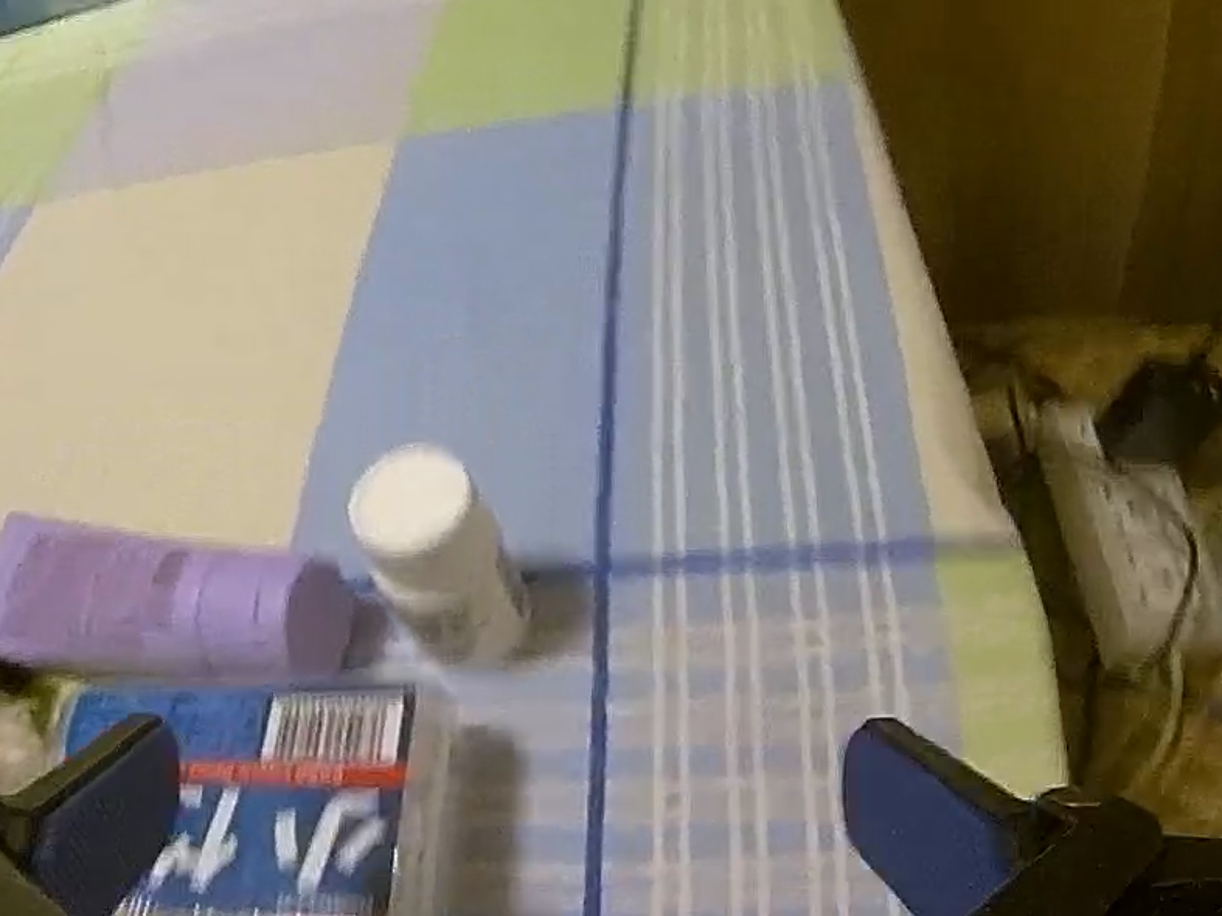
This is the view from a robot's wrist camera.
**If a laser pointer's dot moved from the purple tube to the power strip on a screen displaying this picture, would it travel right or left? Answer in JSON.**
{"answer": "right"}

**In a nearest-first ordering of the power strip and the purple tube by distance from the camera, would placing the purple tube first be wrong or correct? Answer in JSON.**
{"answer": "correct"}

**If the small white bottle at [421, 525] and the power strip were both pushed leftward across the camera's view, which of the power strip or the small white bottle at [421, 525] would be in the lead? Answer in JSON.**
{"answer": "the small white bottle"}

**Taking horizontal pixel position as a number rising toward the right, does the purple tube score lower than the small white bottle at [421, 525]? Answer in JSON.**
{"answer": "yes"}

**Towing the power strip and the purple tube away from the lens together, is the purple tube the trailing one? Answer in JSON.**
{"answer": "yes"}

